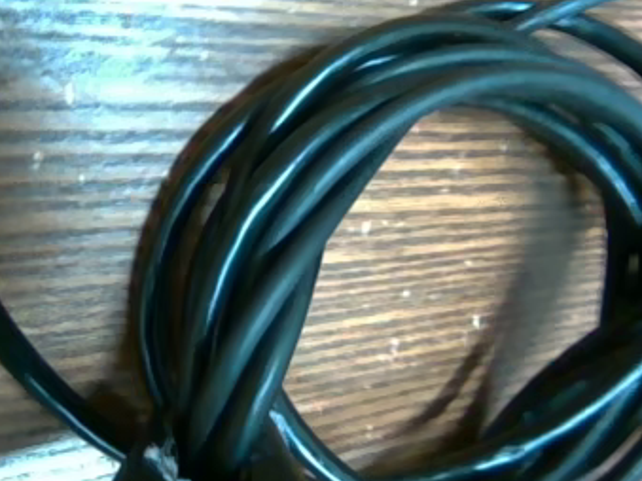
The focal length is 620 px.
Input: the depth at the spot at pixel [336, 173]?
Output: 9.1 centimetres.
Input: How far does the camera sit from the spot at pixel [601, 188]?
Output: 13.4 centimetres.
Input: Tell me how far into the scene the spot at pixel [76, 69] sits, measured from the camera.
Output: 8.6 centimetres.
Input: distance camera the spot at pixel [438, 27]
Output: 10.5 centimetres.
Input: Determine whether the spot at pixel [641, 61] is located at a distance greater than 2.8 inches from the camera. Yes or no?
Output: Yes.
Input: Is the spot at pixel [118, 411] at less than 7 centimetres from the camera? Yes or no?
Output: No.
